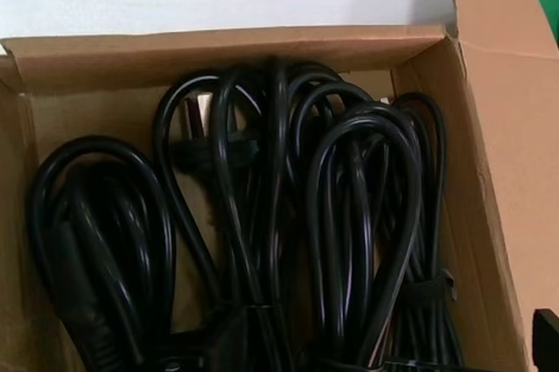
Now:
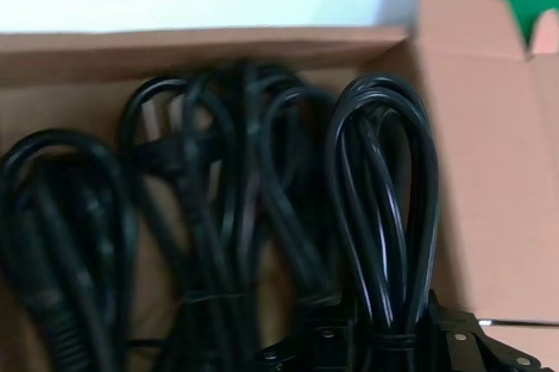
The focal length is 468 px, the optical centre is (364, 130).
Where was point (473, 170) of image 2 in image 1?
[514, 173]
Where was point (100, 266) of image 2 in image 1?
[139, 278]
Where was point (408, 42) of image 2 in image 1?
[444, 42]
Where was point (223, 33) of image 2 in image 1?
[260, 34]
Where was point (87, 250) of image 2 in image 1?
[125, 261]
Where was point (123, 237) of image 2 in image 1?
[161, 247]
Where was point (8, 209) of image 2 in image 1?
[46, 220]
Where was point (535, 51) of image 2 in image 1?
out of view
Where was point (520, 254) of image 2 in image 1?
out of view
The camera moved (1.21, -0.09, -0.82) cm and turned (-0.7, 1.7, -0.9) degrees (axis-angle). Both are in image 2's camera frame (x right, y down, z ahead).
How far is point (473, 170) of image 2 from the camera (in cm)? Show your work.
In image 1: (514, 173)
Lens distortion: small
Without the rotation = (514, 173) rotated by (0.7, -1.7, 0.9) degrees = (498, 169)
Shift in x = 498 - 473 = 25 px
Pixels from centre = 498 - 364 = 134 px
Depth = (focal length * move right - pixels from centre * move ahead) / shift = (468 * 1.21 - 134 * (-0.82)) / 25 = (566.28 - (-109.88)) / 25 = 676.16 / 25 = 27.0 cm
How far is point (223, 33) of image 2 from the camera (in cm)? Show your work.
In image 1: (260, 34)
Lens distortion: small
Without the rotation = (260, 34) rotated by (0.7, -1.7, 0.9) degrees = (247, 26)
Shift in x = 247 - 223 = 24 px
Pixels from centre = 247 - 364 = -117 px
Depth = (focal length * move right - pixels from centre * move ahead) / shift = (468 * 1.21 - (-117) * (-0.82)) / 24 = (566.28 - 95.94) / 24 = 470.34 / 24 = 19.6 cm
